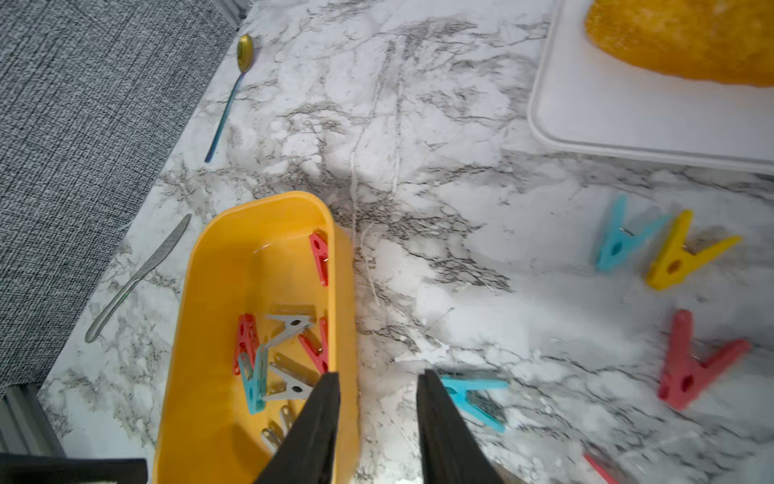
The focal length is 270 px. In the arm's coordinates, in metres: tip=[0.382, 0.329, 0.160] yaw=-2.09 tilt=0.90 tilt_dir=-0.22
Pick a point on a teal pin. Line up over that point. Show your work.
Teal pin: pixel (461, 389)
Where the gripper would land: (439, 368)
Gap right in the picture ≈ 0.017 m
Gap up in the picture ≈ -0.012 m
Picture right, in the arm's axes = (cos(yaw), sin(yaw)) = (cos(-2.09), sin(-2.09)) = (-0.496, -0.868)
Picture up, in the arm's axes = (-sin(yaw), cos(yaw)) = (0.868, -0.496)
Move = gap right * picture right + gap up * picture up = 0.017 * (-0.496, -0.868) + (-0.012) * (0.868, -0.496) = (-0.019, -0.009) m
New position = tip + move = (0.382, 0.329) + (-0.019, -0.009) = (0.363, 0.320) m
Distance to move = sqrt((-0.019)^2 + (-0.009)^2) = 0.021 m
Lined up already (within 0.02 m)? 0.021 >= 0.02, so no
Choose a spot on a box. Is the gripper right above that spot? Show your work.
Box: pixel (234, 251)
Where the gripper would land: (439, 368)
Gap right in the picture ≈ -0.211 m
Gap up in the picture ≈ 0.105 m
Picture right, in the arm's axes = (cos(yaw), sin(yaw)) = (cos(-2.09), sin(-2.09)) = (-0.496, -0.868)
Picture up, in the arm's axes = (-sin(yaw), cos(yaw)) = (0.868, -0.496)
Move = gap right * picture right + gap up * picture up = -0.211 * (-0.496, -0.868) + 0.105 * (0.868, -0.496) = (0.196, 0.131) m
New position = tip + move = (0.382, 0.329) + (0.196, 0.131) = (0.578, 0.460) m
Distance to move = sqrt(0.196^2 + 0.131^2) = 0.236 m
Lined up (within 0.02 m)? 0.236 >= 0.02, so no
